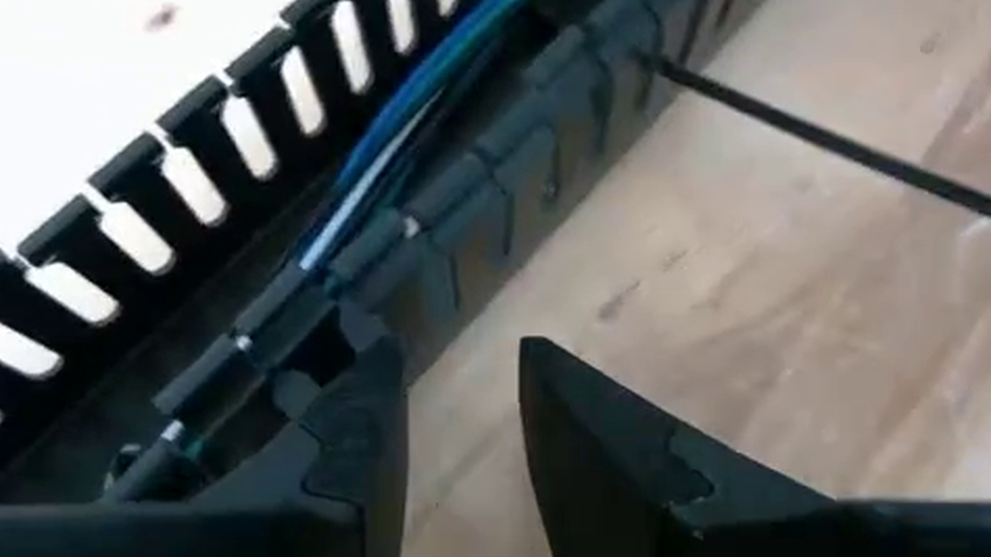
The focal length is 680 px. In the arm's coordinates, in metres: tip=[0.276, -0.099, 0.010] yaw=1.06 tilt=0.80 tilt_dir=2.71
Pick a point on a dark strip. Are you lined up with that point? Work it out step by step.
Dark strip: pixel (975, 201)
Spot straight below the gripper: (471, 401)
Gap right in the image ≈ 0.107 m
Gap up in the image ≈ 0.040 m
Image right, in the arm's axes = (cos(yaw), sin(yaw)) = (cos(1.06), sin(1.06)) = (0.489, 0.872)
Image up, in the arm's axes = (-sin(yaw), cos(yaw)) = (-0.872, 0.489)
Move = gap right × image right + gap up × image up = 0.107 × (0.489, 0.872) + 0.040 × (-0.872, 0.489) = (0.017, 0.113) m
New position = tip + move = (0.276, -0.099) + (0.017, 0.113) = (0.293, 0.014) m
Length of the move = √(0.017² + 0.113²) = 0.114 m
Lined up (within 0.02 m)? 0.114 ≥ 0.02, so no
